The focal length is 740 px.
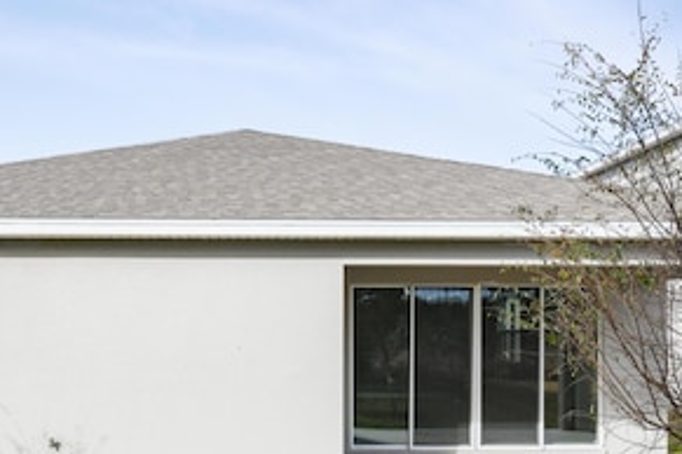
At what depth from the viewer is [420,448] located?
33.6ft

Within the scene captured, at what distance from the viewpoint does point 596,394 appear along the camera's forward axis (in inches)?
416

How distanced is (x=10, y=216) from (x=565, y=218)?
5666 millimetres

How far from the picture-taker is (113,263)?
7.54 meters

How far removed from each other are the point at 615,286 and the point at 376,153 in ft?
20.8

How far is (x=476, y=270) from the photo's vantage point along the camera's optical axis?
32.1ft

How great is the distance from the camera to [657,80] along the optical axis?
5.28m

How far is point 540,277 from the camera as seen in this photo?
6.92 metres

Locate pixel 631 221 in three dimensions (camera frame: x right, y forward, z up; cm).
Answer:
(277, 751, 3)

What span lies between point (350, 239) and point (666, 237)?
131 inches

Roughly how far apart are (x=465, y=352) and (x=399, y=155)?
9.87 ft

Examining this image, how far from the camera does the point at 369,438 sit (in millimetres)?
10272

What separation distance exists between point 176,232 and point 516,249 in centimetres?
355

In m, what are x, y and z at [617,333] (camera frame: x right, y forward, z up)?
(1.78, 5.01, -0.71)

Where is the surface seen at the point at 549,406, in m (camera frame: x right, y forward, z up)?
(2.85, 10.45, -2.51)

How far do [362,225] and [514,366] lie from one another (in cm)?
402

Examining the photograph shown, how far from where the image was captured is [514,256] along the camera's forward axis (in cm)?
802

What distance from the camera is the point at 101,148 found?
429 inches
